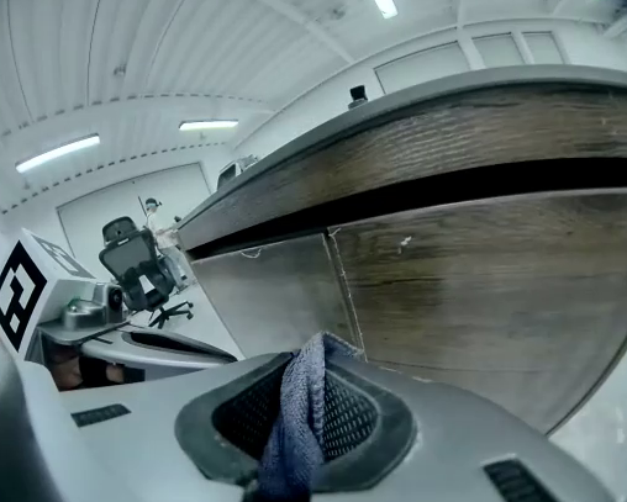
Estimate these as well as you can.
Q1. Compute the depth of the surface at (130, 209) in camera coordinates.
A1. 287.0 cm.

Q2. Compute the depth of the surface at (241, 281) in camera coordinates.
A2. 31.4 cm.

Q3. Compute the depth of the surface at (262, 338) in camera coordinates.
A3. 37.2 cm.

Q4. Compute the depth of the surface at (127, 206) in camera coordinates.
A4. 282.6 cm.

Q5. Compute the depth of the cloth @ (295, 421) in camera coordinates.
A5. 7.2 cm.

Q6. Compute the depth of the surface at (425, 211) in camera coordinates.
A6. 14.2 cm.

